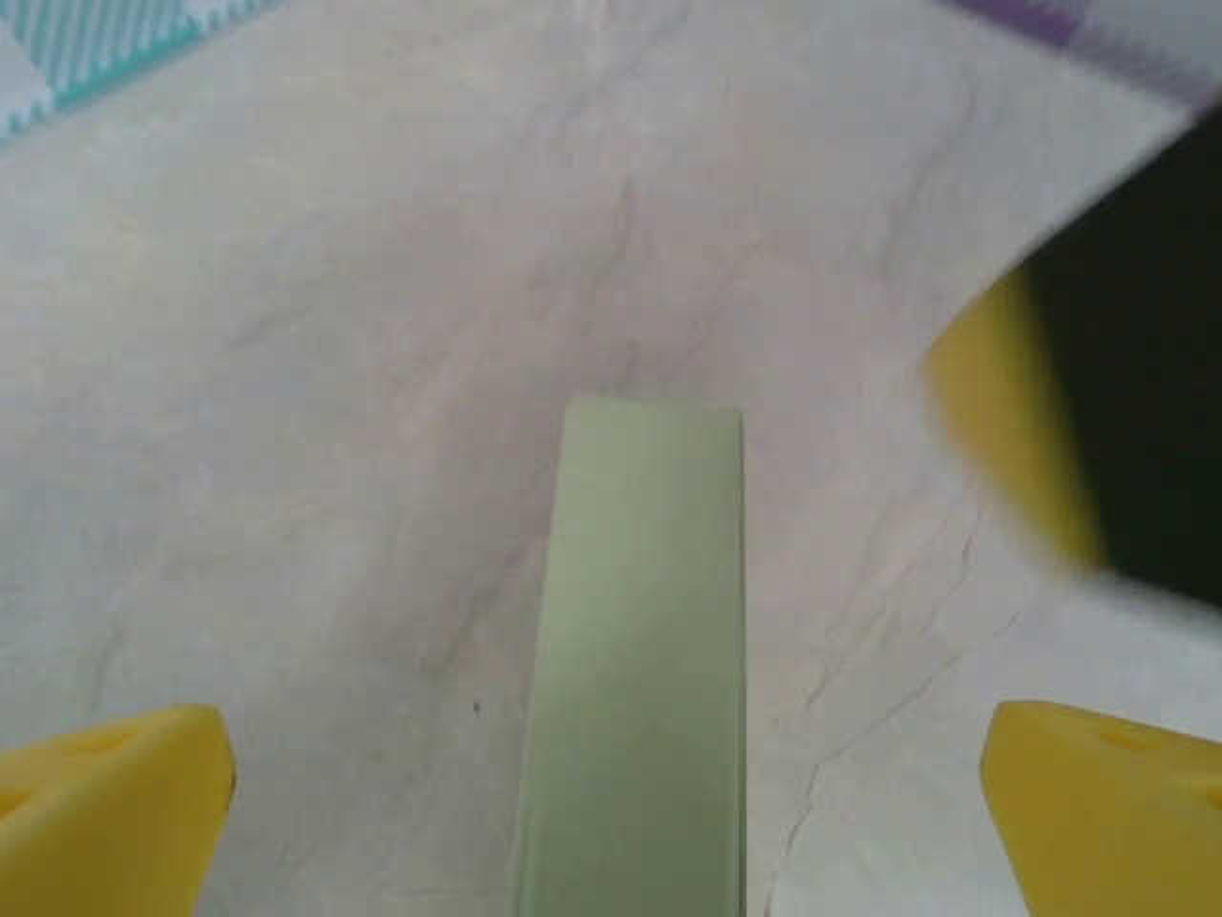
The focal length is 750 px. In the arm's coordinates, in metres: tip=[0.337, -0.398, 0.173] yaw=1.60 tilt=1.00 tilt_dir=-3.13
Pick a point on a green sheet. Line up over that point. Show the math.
Green sheet: at (634, 778)
Spot straight below the gripper: (598, 798)
Offset right in the picture ≈ 0.006 m
Offset up in the picture ≈ 0.004 m
Picture right, in the arm's axes = (cos(yaw), sin(yaw)) = (cos(1.60), sin(1.60)) = (-0.029, 1.000)
Picture up, in the arm's axes = (-sin(yaw), cos(yaw)) = (-1.000, -0.029)
Move = offset right × picture right + offset up × picture up = 0.006 × (-0.029, 1.000) + 0.004 × (-1.000, -0.029) = (-0.004, 0.006) m
New position = tip + move = (0.337, -0.398) + (-0.004, 0.006) = (0.333, -0.392) m
Distance to move = √((-0.004)² + 0.006²) = 0.007 m
Lined up to begin with (within 0.02 m)? 0.007 < 0.02, so yes
